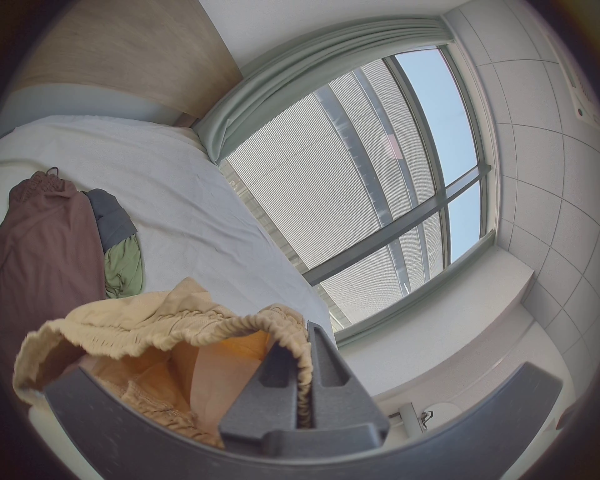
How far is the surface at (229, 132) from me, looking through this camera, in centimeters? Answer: Maybe 86.7 cm.
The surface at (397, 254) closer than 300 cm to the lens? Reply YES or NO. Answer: YES
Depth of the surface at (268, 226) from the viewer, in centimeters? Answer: About 133.7 cm from the camera.
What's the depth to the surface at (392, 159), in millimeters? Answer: Around 1178 mm.
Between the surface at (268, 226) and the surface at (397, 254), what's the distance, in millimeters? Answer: roughly 1305 mm
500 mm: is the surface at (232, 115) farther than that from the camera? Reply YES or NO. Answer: YES
